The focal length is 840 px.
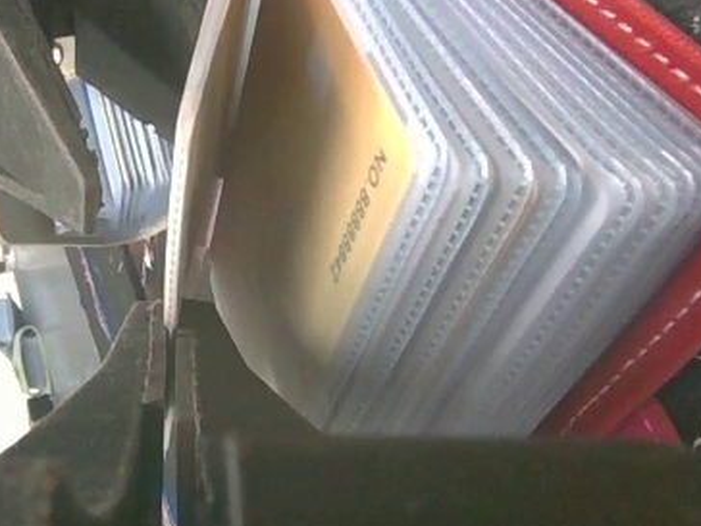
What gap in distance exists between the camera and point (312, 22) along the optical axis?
10.9 cm

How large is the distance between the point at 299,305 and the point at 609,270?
4.1 centimetres

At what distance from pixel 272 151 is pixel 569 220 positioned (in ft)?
0.15

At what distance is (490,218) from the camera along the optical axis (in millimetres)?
94

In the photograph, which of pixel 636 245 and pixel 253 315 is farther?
pixel 253 315

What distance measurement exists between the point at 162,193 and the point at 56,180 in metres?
0.13

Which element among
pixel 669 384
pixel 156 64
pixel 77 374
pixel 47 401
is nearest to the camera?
pixel 669 384

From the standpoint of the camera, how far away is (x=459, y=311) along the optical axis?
104 millimetres

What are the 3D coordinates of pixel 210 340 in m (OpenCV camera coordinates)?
(-0.020, 0.011, 0.116)

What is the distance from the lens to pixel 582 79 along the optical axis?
0.10 m

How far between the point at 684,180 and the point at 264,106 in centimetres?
5.6

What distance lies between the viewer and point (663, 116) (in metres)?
0.10

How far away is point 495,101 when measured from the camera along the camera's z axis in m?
0.10

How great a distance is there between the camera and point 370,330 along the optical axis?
0.11 m

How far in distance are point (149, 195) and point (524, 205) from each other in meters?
0.20

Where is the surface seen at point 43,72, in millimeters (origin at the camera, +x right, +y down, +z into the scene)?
(-55, -34, 142)

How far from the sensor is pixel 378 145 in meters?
0.10

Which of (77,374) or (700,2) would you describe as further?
(77,374)

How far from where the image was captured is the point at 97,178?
0.14 meters

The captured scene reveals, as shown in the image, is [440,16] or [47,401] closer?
[440,16]

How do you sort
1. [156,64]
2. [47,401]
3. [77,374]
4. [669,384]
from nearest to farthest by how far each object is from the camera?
[669,384]
[156,64]
[77,374]
[47,401]

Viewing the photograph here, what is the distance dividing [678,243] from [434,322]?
0.03 metres

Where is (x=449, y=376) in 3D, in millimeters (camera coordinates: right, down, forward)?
(12, 14, 113)
